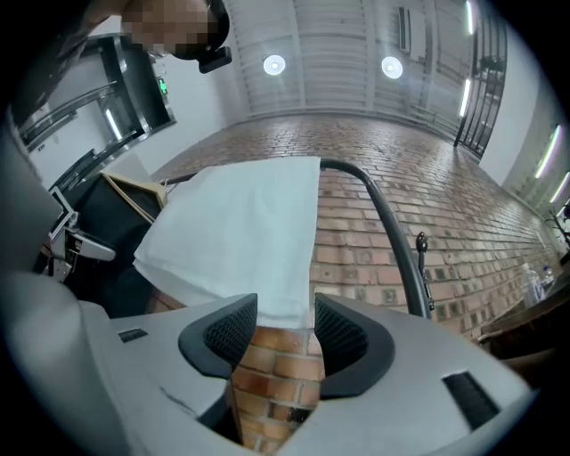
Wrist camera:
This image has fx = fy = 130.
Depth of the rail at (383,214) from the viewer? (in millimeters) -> Around 195 mm
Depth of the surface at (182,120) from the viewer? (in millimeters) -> Around 1746 mm
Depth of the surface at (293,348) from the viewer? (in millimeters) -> Around 247 mm
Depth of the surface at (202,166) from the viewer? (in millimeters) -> Around 1039 mm
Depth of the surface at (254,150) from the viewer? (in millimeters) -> Around 1100 mm
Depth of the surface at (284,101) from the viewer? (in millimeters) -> Around 3045 mm
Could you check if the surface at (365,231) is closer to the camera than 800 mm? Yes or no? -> Yes
